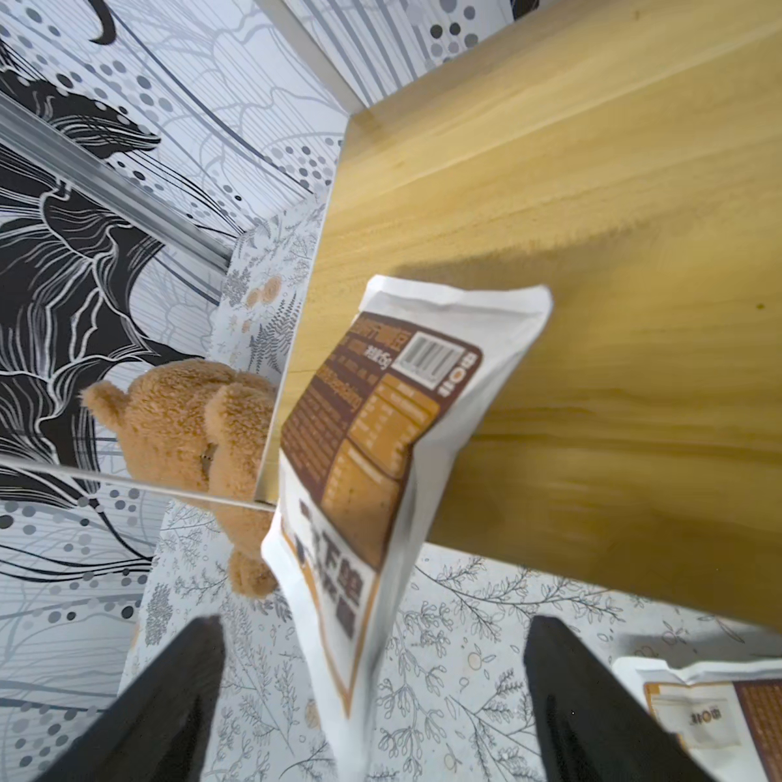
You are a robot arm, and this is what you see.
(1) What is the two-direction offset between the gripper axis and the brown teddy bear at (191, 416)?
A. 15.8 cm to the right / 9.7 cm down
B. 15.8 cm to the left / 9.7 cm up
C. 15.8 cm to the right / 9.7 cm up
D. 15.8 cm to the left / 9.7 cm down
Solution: D
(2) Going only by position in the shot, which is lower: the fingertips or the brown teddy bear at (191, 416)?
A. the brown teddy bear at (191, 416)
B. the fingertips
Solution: B
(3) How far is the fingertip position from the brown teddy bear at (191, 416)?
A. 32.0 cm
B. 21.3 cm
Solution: A
